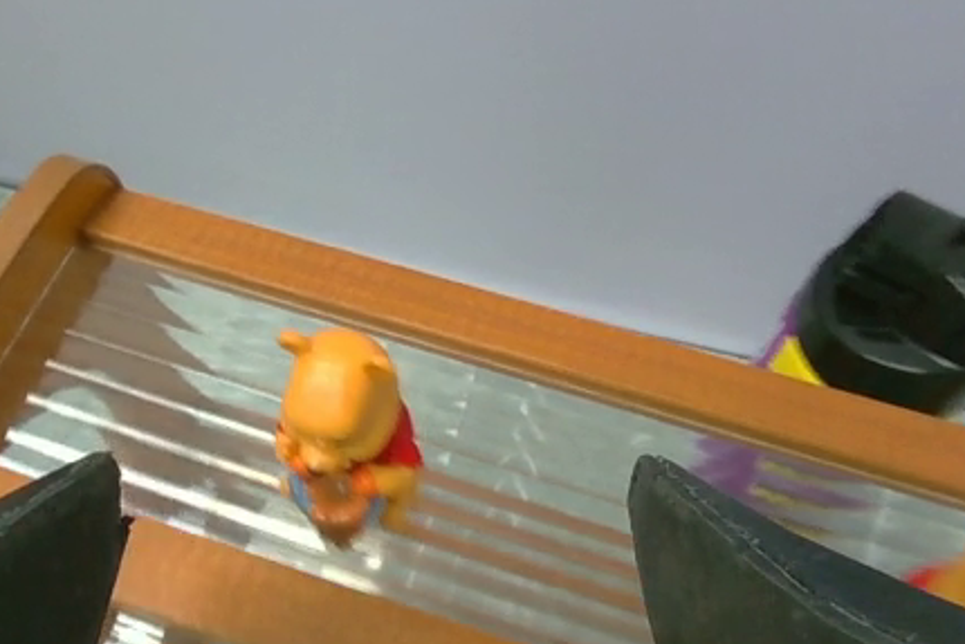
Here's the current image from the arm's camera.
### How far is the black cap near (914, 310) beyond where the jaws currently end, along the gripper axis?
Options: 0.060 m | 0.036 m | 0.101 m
0.101 m

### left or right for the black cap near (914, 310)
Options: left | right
right

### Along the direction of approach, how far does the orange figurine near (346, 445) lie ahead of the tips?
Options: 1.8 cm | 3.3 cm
1.8 cm

